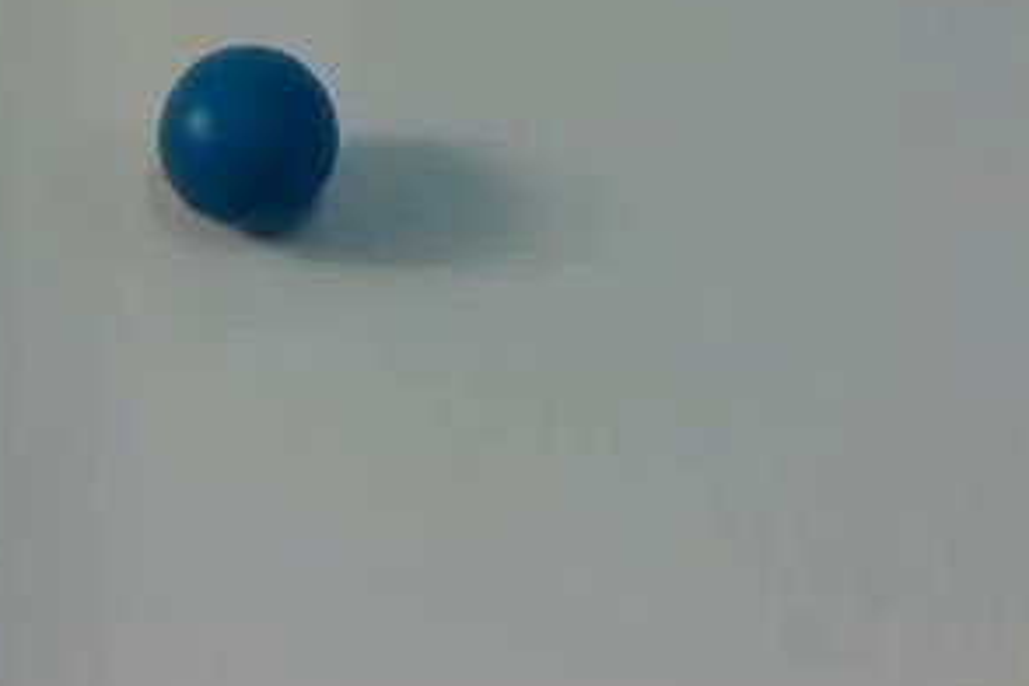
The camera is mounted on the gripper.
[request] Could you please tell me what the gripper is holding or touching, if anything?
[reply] No gripper is visible in the photo, and nothing is seen being held or touched.
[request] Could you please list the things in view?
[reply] A blue ball is resting on a plain grey surface.
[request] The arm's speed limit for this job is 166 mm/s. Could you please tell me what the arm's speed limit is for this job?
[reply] The arm's speed limit for this job is 166 mm/s.
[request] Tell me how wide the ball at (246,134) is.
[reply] 1.6 inches
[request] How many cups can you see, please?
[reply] There are no cups in view.
